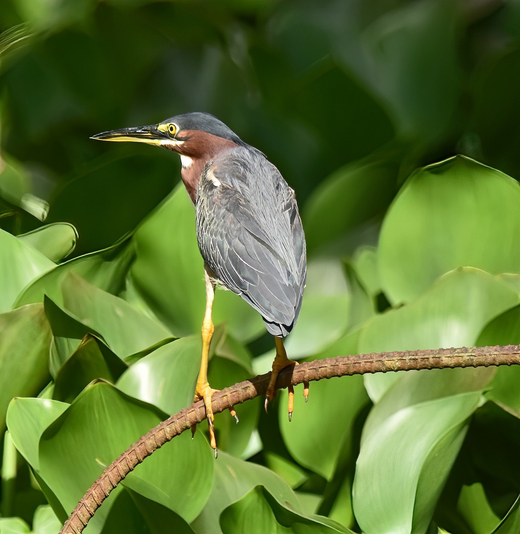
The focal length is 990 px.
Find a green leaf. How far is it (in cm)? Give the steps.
Location: (110, 440)
Opposite edges: (46, 430), (211, 479)
Size in pixels = √((211 − 46)² + (479 − 430)²) = 172 px
Actual size ≈ 14.3 cm
Distance = focal length × actual size ÷ size in pixels = 990 × 14.3 ÷ 172 = 82.3 cm
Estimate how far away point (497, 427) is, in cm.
92.1
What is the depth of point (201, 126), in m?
0.854
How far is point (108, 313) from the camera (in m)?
0.945
